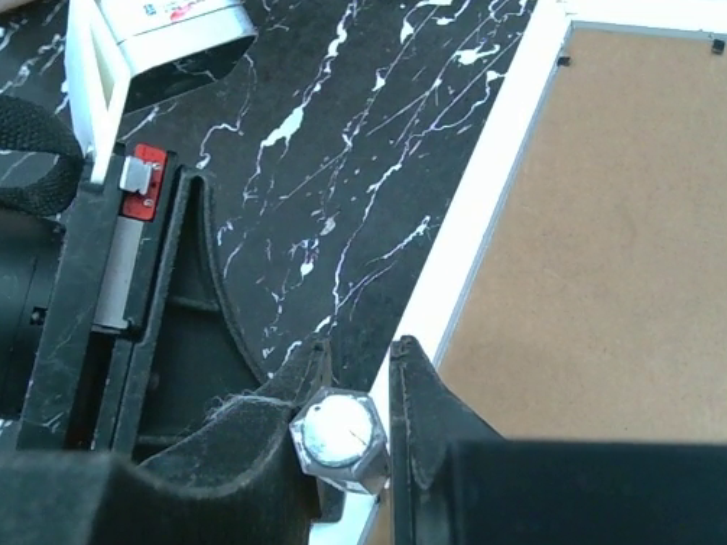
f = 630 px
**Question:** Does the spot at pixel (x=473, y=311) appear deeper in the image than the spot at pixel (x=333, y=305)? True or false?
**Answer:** False

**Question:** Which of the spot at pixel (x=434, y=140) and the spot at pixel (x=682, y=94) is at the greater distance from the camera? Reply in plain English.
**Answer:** From the camera's viewpoint, the farther of the spot at pixel (x=434, y=140) and the spot at pixel (x=682, y=94) is the spot at pixel (x=434, y=140).

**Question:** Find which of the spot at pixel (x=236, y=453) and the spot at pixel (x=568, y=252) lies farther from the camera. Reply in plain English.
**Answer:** Checking the spot at pixel (x=236, y=453) against the spot at pixel (x=568, y=252), the farther from the camera turns out to be the spot at pixel (x=568, y=252).

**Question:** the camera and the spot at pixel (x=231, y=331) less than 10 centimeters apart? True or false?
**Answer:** False

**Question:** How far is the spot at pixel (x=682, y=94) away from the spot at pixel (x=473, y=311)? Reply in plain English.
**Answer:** The vector from the spot at pixel (x=682, y=94) to the spot at pixel (x=473, y=311) has a length of 11.8 centimeters.

